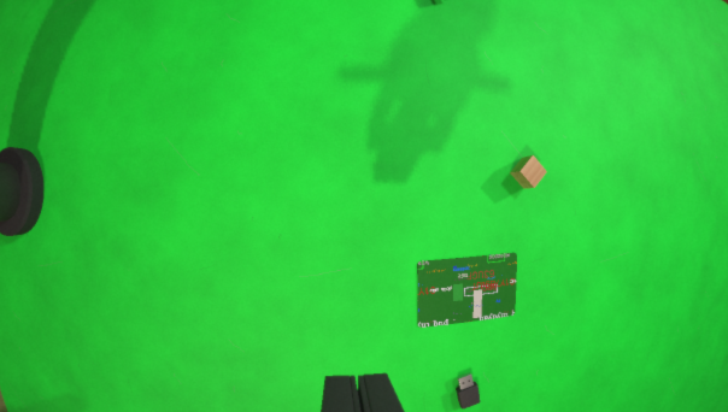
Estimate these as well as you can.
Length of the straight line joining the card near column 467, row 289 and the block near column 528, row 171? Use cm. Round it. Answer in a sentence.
The distance separating the card near column 467, row 289 and the block near column 528, row 171 is roughly 10 centimeters.
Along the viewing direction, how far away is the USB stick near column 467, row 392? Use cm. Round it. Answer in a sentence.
The camera's distance to the USB stick near column 467, row 392 comes out to 27 centimeters.
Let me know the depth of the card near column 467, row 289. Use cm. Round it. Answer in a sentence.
The camera is separated from the card near column 467, row 289 by 28 centimeters.
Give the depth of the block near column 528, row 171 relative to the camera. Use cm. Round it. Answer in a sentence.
The distance between the lens and the block near column 528, row 171 is 26 centimeters.
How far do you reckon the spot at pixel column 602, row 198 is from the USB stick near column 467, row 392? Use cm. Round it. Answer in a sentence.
distance from the spot at pixel column 602, row 198 to the USB stick near column 467, row 392 is roughly 21 centimeters
